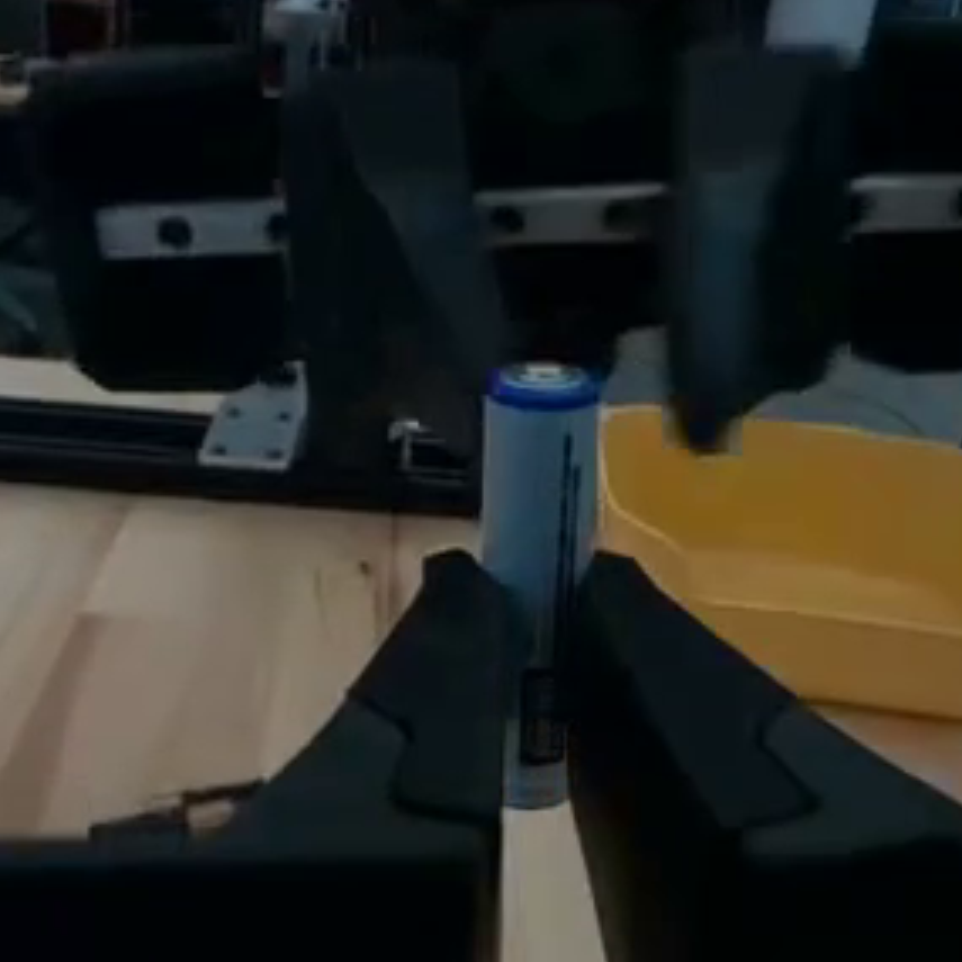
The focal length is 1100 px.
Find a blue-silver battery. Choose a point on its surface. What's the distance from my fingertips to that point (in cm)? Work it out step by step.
Where the fingertips would meet: at (527, 609), depth: about 11.0 cm
Blue-silver battery: at (541, 396), depth: about 9.5 cm
Forward = object depth - fingertip depth = 9.5 - 11.0 = -1.5 cm
Right of the fingertips: about 0.0 cm
Down from the fingertips: about -2.1 cm
Total distance = sqrt(forward^2 + right^2 + down^2) = sqrt((-1.5)^2 + 0.0^2 + (-2.1)^2) = 2.6 cm
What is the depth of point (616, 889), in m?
0.08
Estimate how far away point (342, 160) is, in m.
0.17
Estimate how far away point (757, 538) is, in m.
0.59
